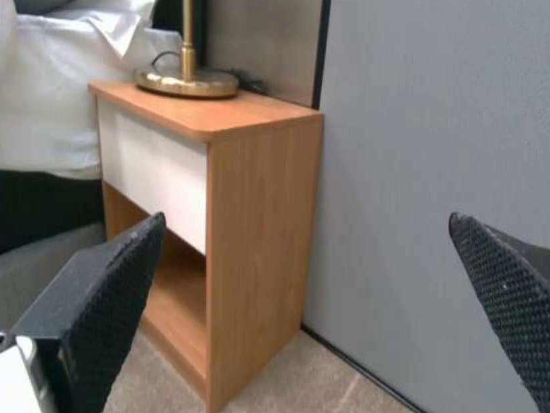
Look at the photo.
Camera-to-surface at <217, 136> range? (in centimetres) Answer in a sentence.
From the viewpoint of this photo, the surface at <217, 136> is 47 cm away.
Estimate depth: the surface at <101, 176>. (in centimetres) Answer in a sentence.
The camera is separated from the surface at <101, 176> by 76 cm.
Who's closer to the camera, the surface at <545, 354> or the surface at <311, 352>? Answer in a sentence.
The surface at <545, 354> and the surface at <311, 352> differ in depth, and the closer of them is the surface at <545, 354>.
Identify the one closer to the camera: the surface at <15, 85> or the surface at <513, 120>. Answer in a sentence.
Between the surface at <15, 85> and the surface at <513, 120>, the one that comes first in depth is the surface at <513, 120>.
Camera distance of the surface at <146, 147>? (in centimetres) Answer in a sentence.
Measured from the camera, the surface at <146, 147> is 58 cm away.
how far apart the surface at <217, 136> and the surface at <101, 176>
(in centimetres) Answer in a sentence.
The surface at <101, 176> lies at a distance from the surface at <217, 136> of about 43 cm.
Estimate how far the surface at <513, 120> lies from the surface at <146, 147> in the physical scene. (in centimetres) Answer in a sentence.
The straight-line distance between the surface at <146, 147> and the surface at <513, 120> is 58 cm.
